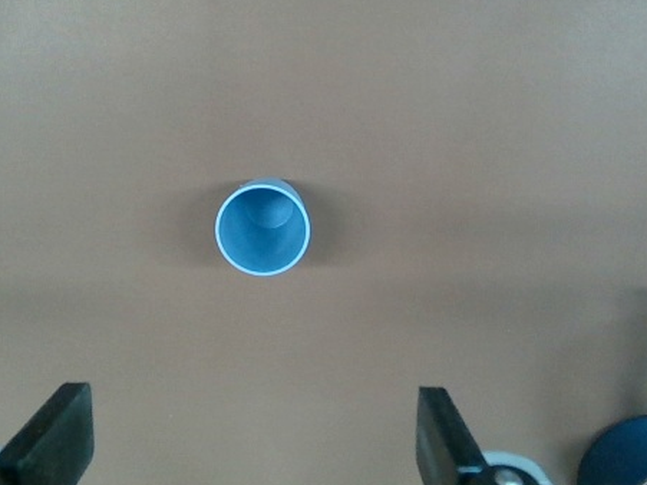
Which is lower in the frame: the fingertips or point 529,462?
Point 529,462
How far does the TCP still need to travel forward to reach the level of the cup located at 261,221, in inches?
15.9 inches
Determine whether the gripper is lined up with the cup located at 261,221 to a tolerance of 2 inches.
Yes
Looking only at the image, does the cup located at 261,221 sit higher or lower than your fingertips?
Higher
